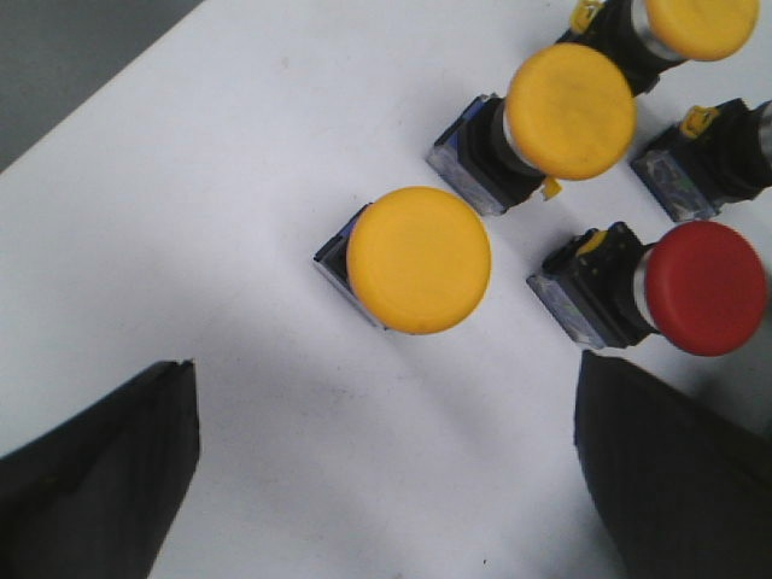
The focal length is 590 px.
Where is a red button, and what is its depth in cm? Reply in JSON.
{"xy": [706, 278], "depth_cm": 16.8}
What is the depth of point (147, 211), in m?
0.21
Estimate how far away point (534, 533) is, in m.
0.23
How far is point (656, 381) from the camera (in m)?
0.09
